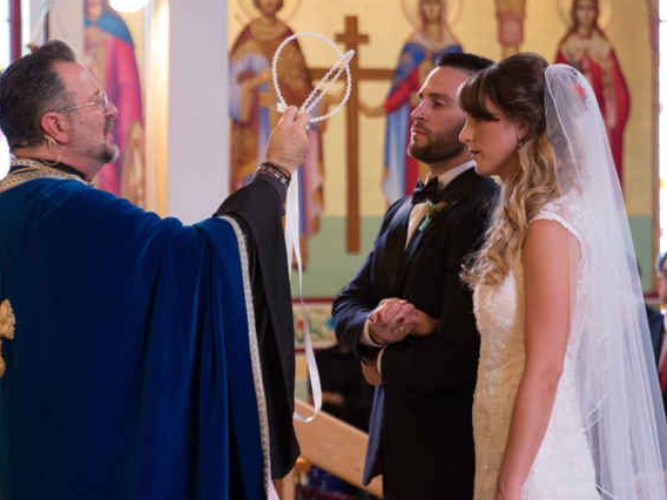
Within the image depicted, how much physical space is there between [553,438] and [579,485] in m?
0.12

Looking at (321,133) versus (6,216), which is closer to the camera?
(6,216)

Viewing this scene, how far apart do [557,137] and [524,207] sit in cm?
20

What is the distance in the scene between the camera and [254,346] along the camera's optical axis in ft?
8.72

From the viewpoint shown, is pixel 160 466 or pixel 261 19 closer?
pixel 160 466

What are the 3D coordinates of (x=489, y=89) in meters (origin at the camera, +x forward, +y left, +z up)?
(2.87, -0.38, 0.39)

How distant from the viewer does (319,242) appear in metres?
9.77

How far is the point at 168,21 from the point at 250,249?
8.72ft

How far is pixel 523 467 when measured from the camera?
104 inches

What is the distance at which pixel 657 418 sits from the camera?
293cm

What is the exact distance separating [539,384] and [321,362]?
575cm

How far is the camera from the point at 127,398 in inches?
104

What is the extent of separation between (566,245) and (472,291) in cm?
32

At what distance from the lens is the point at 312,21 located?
32.2 ft

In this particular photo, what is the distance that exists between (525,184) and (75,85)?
1.14 metres

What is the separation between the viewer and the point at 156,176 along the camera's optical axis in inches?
209

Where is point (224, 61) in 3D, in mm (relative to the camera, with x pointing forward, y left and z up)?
(5159, 482, 836)

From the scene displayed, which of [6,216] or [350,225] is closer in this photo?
[6,216]

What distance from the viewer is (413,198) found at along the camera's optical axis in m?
3.34

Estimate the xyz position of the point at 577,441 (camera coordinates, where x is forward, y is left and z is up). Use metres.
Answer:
(2.79, -0.58, -0.45)

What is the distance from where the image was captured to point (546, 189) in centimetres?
281
